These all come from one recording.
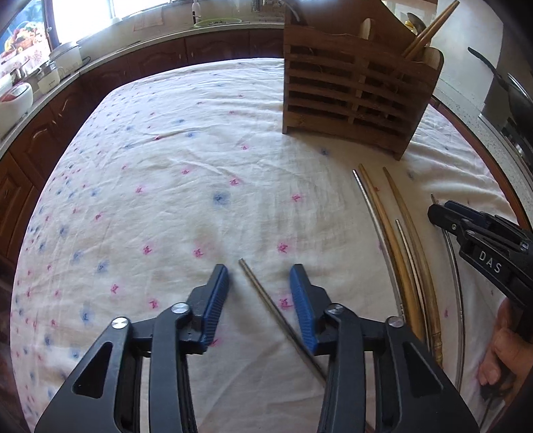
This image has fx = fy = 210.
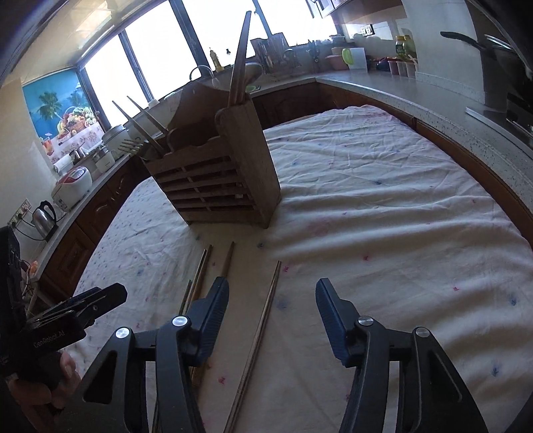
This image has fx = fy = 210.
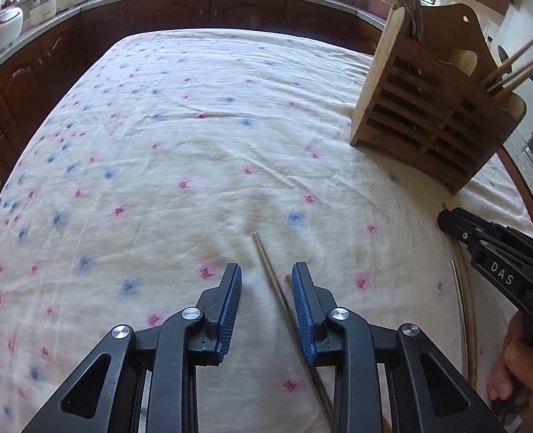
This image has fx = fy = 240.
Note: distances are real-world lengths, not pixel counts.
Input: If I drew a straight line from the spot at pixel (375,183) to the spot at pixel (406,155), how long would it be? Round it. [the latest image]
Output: Around 5 centimeters
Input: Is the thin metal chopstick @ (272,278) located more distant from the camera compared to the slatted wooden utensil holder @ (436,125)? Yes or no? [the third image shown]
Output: No
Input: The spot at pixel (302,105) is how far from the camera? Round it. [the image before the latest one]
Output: Around 108 centimeters
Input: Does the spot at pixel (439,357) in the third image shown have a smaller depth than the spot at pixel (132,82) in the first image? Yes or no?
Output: Yes
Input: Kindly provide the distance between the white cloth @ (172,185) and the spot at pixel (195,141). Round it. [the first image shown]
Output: Around 6 centimeters
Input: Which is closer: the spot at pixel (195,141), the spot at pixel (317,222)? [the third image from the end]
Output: The spot at pixel (317,222)
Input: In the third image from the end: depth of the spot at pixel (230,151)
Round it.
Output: Around 19 centimeters
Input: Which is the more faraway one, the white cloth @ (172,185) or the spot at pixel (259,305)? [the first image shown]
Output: The white cloth @ (172,185)
